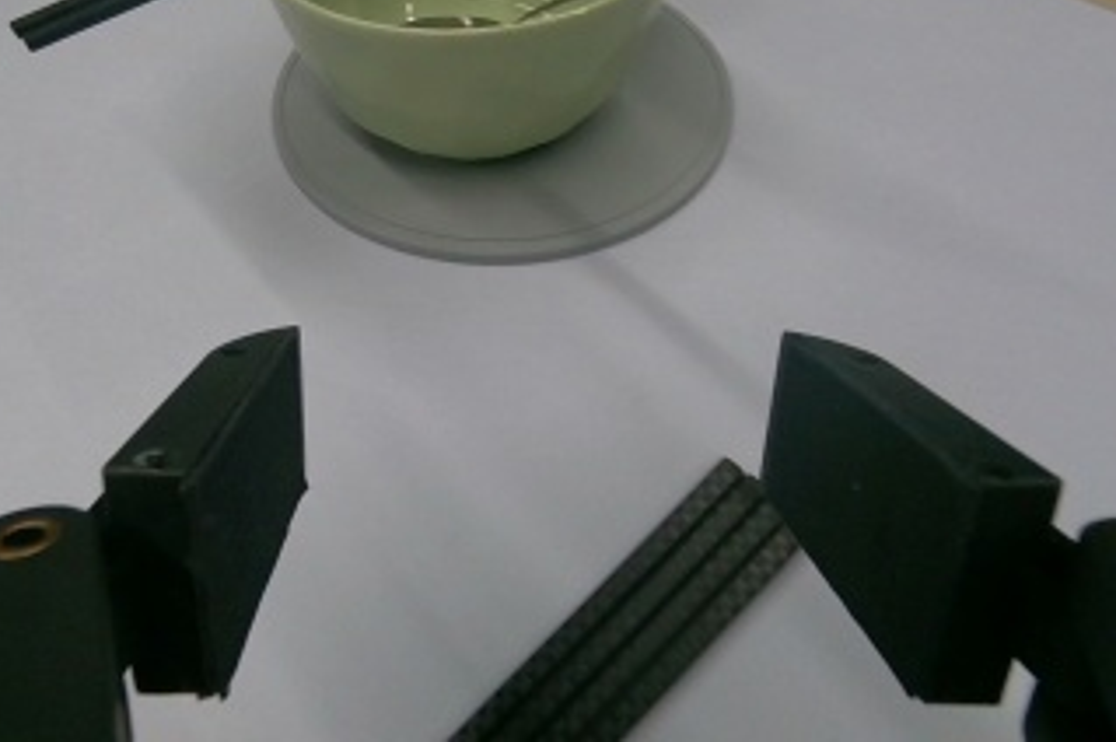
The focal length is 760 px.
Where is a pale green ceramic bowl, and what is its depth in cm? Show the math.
Pixel: (474, 92)
Endpoints: (288, 31), (641, 31)
Size in the image = 641 - 288 = 353 px
True size ~ 9.4 cm
Distance = focal length * true size / size in the image = 760 * 9.4 / 353 = 20.2 cm
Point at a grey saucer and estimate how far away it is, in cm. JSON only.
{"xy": [547, 204], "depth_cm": 23.4}
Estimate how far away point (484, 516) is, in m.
0.182
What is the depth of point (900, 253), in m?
0.225
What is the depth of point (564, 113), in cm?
21.7
